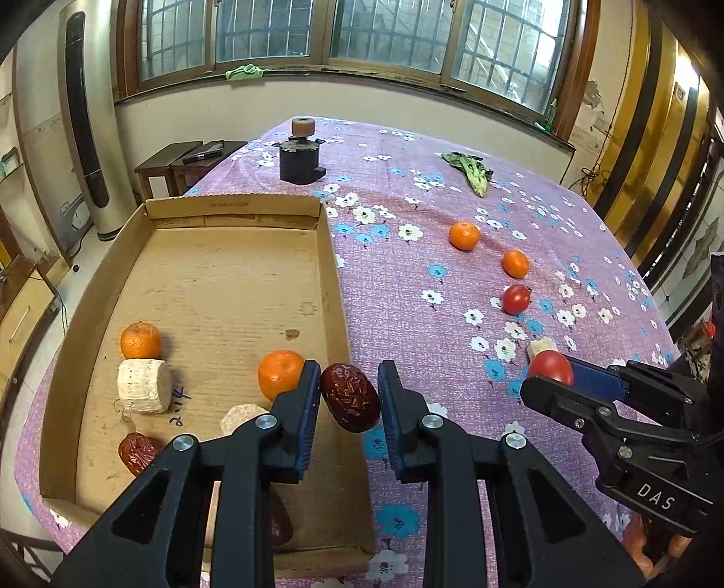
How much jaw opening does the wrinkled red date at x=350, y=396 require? Approx. 2.0 centimetres.
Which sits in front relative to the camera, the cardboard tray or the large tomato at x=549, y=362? The large tomato.
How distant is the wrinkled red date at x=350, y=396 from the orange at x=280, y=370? Approx. 6.5 centimetres.
